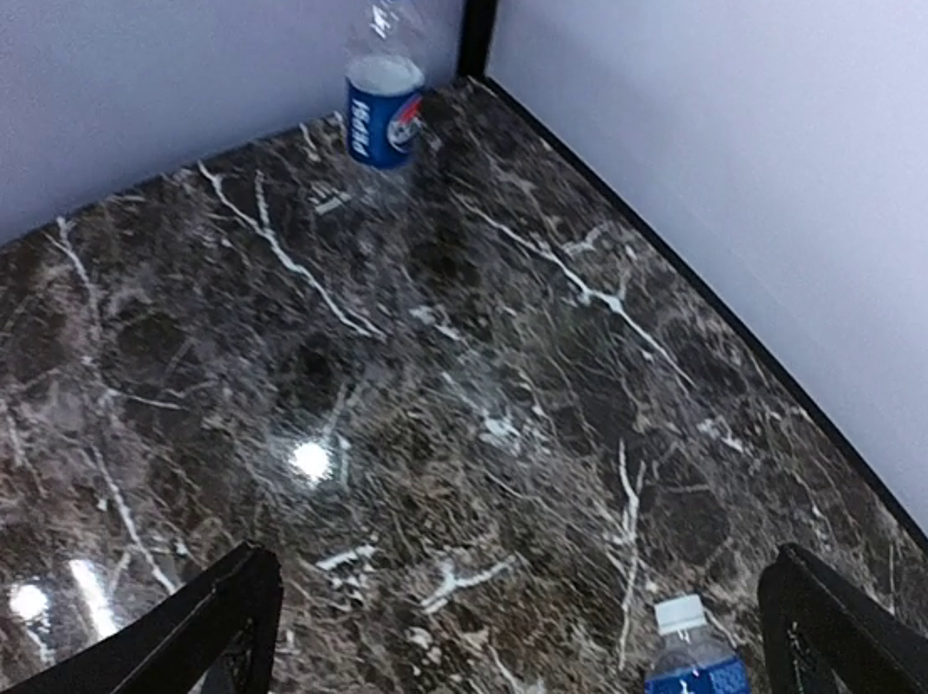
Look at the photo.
Q1. Which direction, right or left, must x grow across the image so that the bottle @ (386, 61) gets a larger x than the white cap @ (680, 614)?
A1. Left

Q2. Which side of the gripper, right or left, faces toward the white cap @ (680, 614) in the camera image?
A2. Right

Q3. In the camera image, if the gripper moves a little to the right, is it moving away from or toward the bottle @ (386, 61)?
A3. Away from

Q4. In image coordinates where y increases downward, which object has the smaller y value: the bottle @ (386, 61) or the white cap @ (680, 614)?
A4. The bottle

